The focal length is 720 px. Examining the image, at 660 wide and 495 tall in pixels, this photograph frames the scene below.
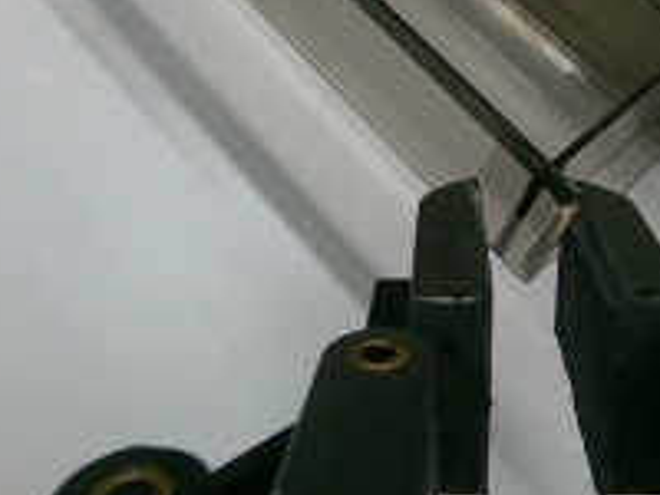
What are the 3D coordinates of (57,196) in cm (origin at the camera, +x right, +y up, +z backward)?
(-5.5, 1.1, -16.0)

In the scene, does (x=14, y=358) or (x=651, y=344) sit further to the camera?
(x=14, y=358)

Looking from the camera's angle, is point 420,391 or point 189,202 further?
point 189,202

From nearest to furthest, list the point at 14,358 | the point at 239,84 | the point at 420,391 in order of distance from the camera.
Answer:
the point at 420,391, the point at 14,358, the point at 239,84

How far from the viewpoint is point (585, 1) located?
0.571 feet

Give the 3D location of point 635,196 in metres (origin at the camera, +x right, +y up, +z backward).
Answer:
(0.072, 0.012, -0.160)

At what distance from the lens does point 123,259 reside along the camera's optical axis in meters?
0.155

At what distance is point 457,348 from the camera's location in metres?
0.071

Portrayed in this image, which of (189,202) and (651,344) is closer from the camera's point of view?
(651,344)

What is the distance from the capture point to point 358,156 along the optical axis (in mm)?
164

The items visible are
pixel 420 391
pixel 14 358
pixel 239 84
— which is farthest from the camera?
pixel 239 84

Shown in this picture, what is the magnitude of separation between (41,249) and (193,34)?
0.060m

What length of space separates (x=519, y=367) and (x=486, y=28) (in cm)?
8.8

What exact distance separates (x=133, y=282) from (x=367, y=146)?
5.7cm

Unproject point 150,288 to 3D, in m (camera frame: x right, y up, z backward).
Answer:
(-0.035, -0.008, -0.153)

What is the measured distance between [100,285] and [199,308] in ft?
0.065

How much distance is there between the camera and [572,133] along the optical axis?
166mm

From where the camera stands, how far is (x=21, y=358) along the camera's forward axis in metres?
0.148

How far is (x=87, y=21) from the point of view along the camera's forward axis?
177 mm

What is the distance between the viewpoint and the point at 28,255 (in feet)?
0.509

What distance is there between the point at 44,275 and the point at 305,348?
5.3 centimetres

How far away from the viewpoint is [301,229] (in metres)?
0.157
